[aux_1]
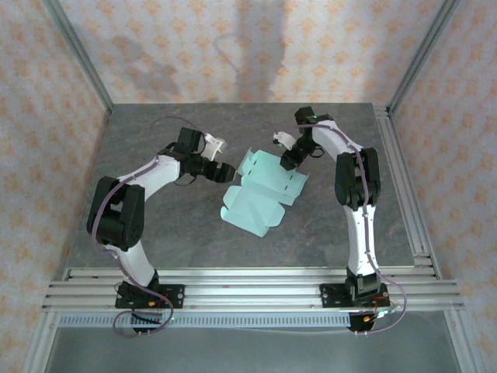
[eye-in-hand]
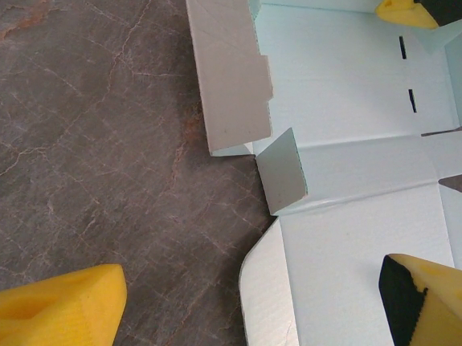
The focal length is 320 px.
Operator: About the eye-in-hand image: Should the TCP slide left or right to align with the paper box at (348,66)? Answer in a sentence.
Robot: With the gripper as reference, the paper box at (348,66) sits to the right.
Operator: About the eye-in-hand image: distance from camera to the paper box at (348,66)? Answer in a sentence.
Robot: Seen from the camera, the paper box at (348,66) lies at a depth of 0.239 meters.
